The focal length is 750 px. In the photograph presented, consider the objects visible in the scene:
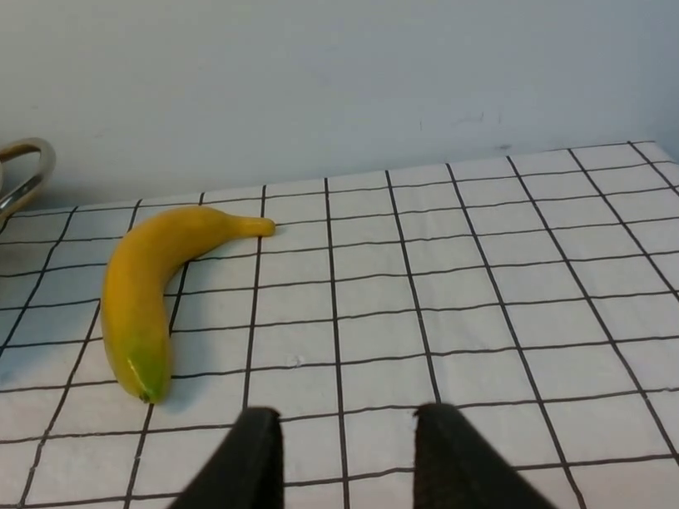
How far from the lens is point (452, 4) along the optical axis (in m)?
0.548

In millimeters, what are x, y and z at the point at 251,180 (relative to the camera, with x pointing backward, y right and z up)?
(-611, -71, 60)

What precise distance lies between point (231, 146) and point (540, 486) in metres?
0.367

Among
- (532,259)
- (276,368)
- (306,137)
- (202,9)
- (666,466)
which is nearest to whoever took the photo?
(666,466)

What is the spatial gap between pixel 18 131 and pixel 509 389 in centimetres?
41.4

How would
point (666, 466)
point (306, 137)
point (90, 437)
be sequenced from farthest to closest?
point (306, 137) → point (90, 437) → point (666, 466)

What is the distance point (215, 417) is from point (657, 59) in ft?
1.432

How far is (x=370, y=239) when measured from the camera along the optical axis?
0.513 meters

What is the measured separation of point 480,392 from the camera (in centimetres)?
37.7

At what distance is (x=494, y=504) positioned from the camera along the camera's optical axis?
0.280ft

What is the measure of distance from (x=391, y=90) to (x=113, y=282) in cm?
26.8

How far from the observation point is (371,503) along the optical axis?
32.1cm

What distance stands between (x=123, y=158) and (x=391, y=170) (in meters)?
0.212

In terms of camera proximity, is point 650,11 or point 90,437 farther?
point 650,11

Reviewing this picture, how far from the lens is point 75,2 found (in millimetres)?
523

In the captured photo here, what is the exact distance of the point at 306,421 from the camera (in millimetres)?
366

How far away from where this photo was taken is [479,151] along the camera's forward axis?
0.616 m

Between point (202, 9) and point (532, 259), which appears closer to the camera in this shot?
point (532, 259)

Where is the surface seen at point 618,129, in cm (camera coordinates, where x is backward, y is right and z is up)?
(-61.6, 22.4, 10.1)

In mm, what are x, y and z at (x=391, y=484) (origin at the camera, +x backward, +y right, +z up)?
(-330, 23, -101)

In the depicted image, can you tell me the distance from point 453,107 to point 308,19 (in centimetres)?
13.3

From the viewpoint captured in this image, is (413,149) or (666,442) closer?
(666,442)

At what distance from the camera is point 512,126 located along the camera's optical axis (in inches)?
23.83
